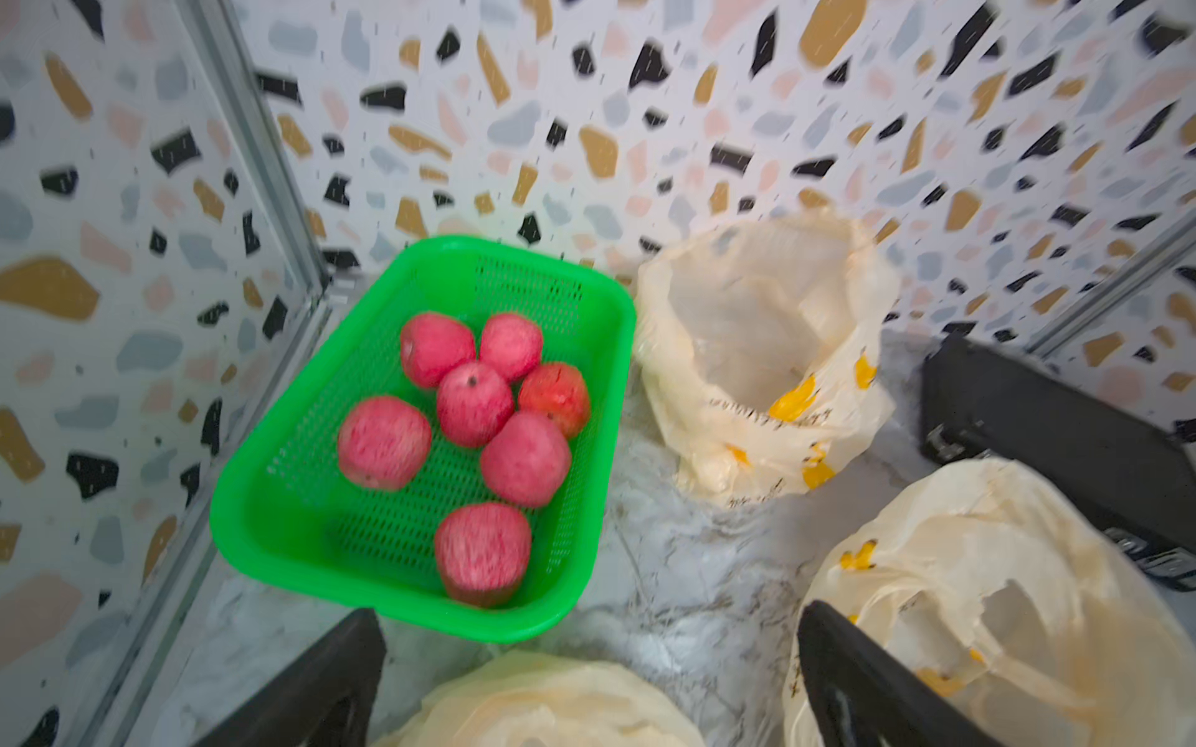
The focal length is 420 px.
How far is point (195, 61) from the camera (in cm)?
37.6
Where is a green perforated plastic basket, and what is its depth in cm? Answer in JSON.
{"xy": [260, 505], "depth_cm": 29.3}
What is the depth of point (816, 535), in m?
0.439
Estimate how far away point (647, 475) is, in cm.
44.9
